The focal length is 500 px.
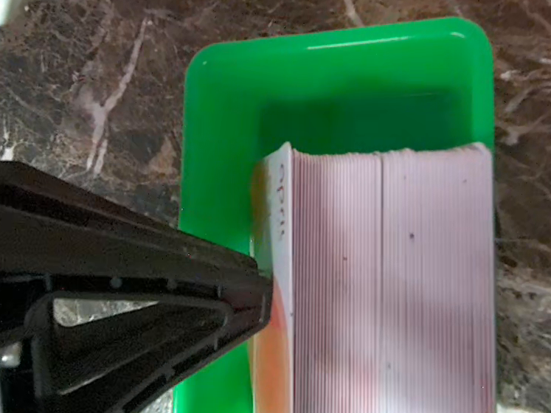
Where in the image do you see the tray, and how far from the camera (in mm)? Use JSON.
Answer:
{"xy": [337, 42], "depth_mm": 147}

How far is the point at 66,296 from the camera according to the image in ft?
0.357

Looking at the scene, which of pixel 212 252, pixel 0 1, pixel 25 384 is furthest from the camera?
pixel 212 252

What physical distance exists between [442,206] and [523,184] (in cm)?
5.5

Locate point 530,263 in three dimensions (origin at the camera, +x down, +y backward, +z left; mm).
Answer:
(17, -166, -84)

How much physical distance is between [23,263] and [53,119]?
15.8cm

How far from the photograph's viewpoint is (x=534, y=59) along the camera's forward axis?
0.166 meters

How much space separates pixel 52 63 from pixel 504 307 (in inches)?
8.76

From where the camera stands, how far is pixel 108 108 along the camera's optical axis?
0.228 meters

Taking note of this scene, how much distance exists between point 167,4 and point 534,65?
0.152m

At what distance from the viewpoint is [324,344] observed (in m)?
0.140

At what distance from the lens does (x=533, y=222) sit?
0.166 meters

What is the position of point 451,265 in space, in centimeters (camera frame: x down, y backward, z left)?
(1.4, -12.9, -4.5)

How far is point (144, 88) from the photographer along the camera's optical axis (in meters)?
0.222

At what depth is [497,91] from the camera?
0.559 ft

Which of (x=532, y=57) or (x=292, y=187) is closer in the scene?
(x=292, y=187)

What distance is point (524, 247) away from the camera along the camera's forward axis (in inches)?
6.56

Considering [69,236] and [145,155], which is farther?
[145,155]
